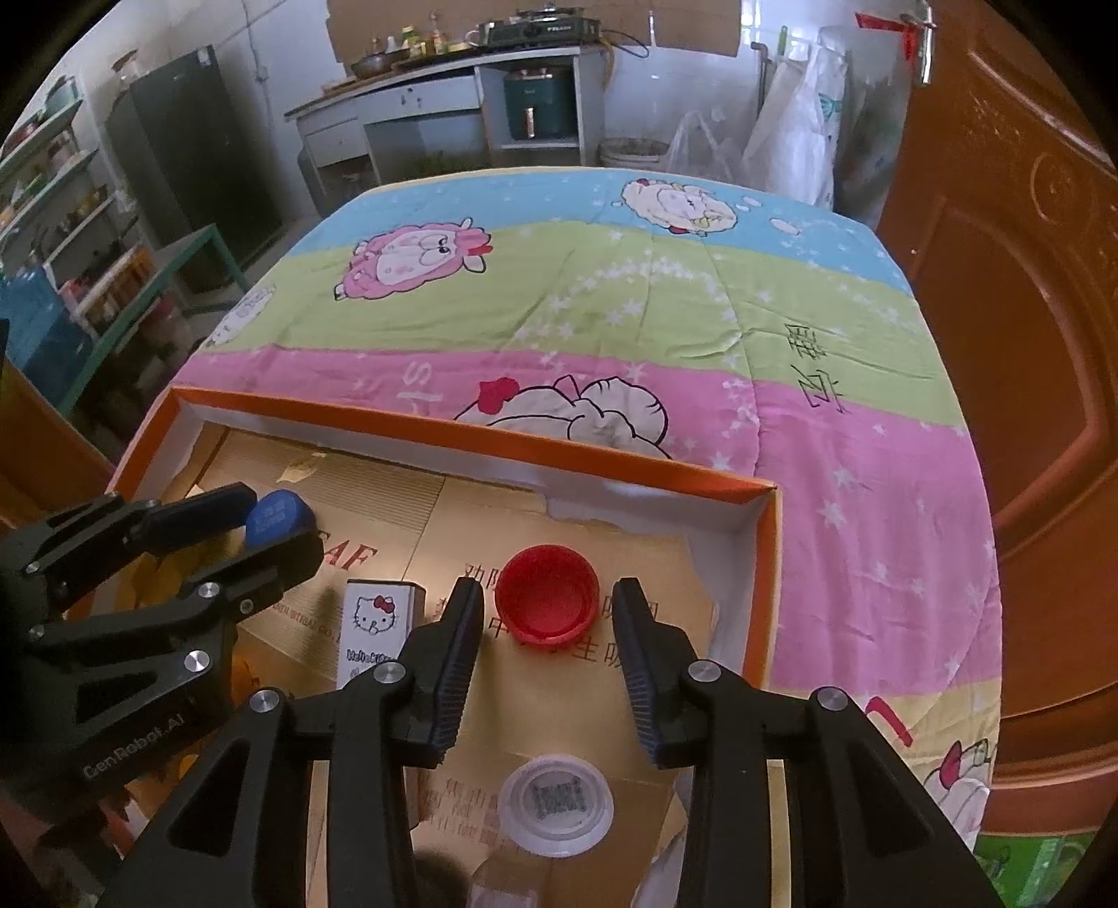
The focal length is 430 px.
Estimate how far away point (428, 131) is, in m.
1.317
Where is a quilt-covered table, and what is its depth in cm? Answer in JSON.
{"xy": [629, 293], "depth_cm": 21.0}
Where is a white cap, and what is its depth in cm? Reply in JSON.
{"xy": [556, 804], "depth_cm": 9.5}
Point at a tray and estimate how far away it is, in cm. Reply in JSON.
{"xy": [490, 446], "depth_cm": 13.5}
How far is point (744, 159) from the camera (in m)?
0.929
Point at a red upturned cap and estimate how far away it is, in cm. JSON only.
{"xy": [547, 594], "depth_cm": 12.1}
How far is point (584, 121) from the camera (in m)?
1.046
